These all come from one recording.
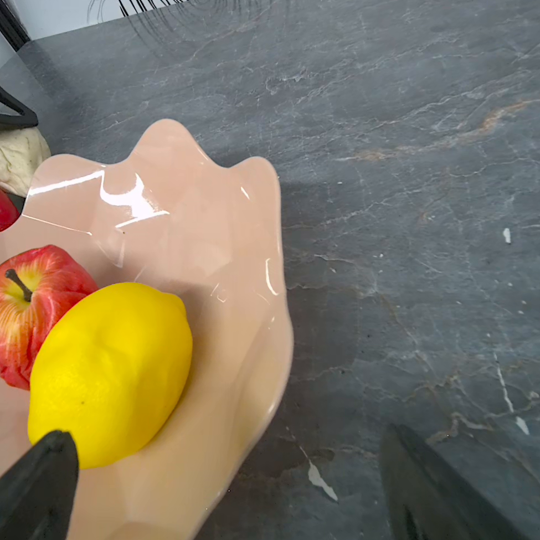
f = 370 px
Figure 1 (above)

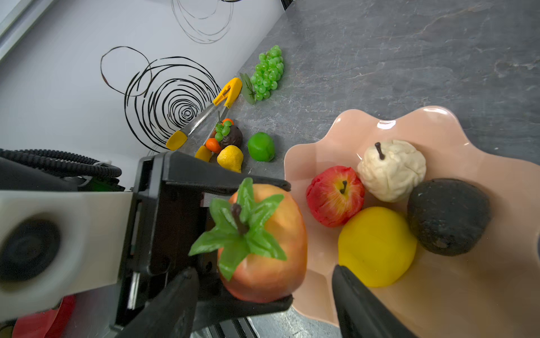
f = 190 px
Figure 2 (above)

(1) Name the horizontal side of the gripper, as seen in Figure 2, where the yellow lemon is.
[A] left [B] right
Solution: [B] right
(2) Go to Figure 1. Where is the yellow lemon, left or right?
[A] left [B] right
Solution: [A] left
